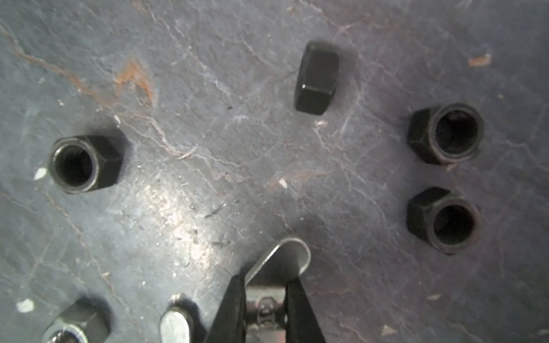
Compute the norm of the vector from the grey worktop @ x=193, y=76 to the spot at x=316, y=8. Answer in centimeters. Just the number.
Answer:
5.6
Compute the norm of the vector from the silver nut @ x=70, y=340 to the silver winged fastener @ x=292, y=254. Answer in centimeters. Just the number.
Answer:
10.2
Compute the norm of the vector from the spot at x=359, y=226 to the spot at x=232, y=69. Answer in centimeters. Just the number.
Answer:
8.2
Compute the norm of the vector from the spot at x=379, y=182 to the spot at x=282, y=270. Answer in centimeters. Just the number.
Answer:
5.2
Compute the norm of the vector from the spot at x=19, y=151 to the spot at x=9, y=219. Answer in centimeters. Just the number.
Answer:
2.9
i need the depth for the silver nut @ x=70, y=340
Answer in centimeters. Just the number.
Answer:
9.5
